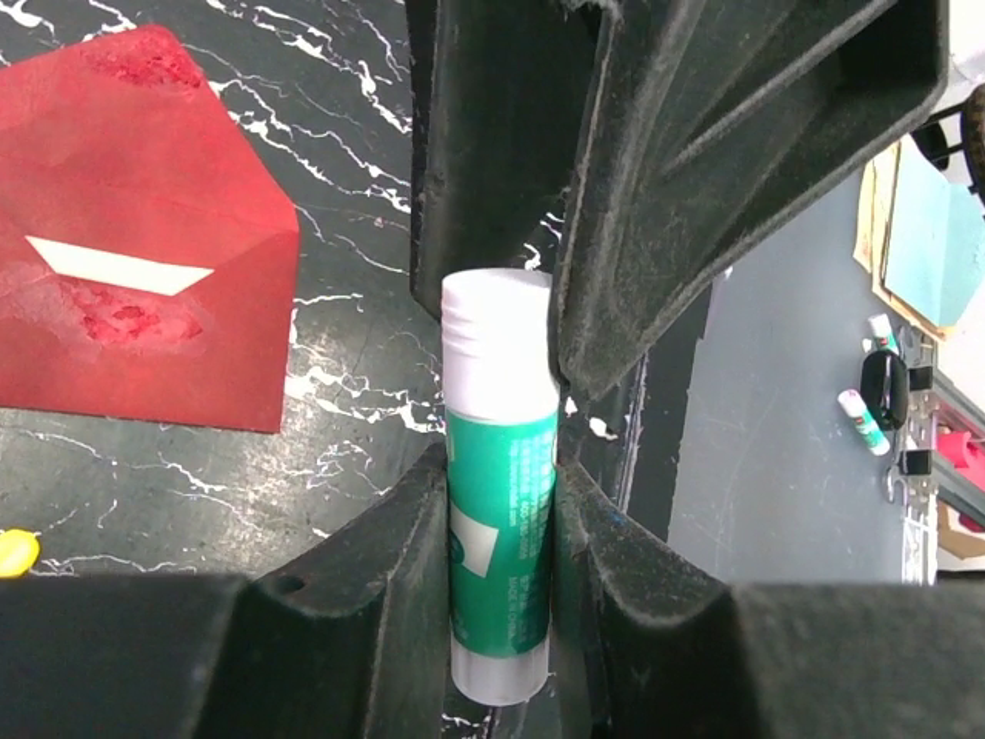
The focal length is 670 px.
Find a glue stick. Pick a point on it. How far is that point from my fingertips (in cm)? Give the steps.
Where the fingertips would meet: at (500, 455), depth ≈ 14.9 cm
Glue stick: at (497, 384), depth ≈ 10.8 cm
Forward = object depth - fingertip depth = 10.8 - 14.9 = -4.1 cm
Right of the fingertips ≈ 0.0 cm
Down from the fingertips ≈ -1.6 cm
Total distance = √(forward² + right² + down²) = √((-4.1)² + 0.0² + (-1.6)²) = 4.4 cm
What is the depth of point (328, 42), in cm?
39.7
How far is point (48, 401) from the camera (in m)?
0.284
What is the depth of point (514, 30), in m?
0.119
